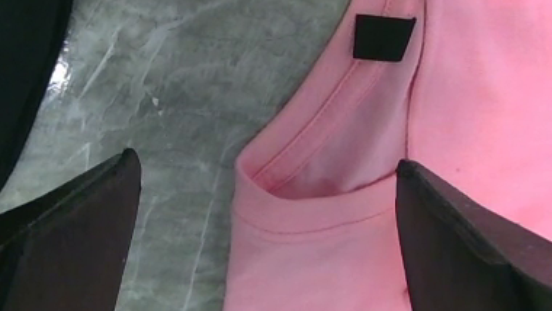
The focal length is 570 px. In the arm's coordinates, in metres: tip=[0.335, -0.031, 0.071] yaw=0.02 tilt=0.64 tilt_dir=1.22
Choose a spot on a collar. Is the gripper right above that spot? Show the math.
Collar: pixel (305, 188)
Spot straight below the gripper: (230, 104)
Gap right in the image ≈ 0.028 m
Gap up in the image ≈ -0.036 m
Image right, in the arm's axes = (cos(yaw), sin(yaw)) = (cos(0.02), sin(0.02)) = (1.000, 0.020)
Image up, in the arm's axes = (-sin(yaw), cos(yaw)) = (-0.020, 1.000)
Move = gap right × image right + gap up × image up = 0.028 × (1.000, 0.020) + (-0.036) × (-0.020, 1.000) = (0.029, -0.035) m
Target = tip + move = (0.335, -0.031) + (0.029, -0.035) = (0.364, -0.066) m
Distance to move = √(0.029² + (-0.035)²) = 0.045 m
Lined up (within 0.02 m)? 0.045 ≥ 0.02, so no
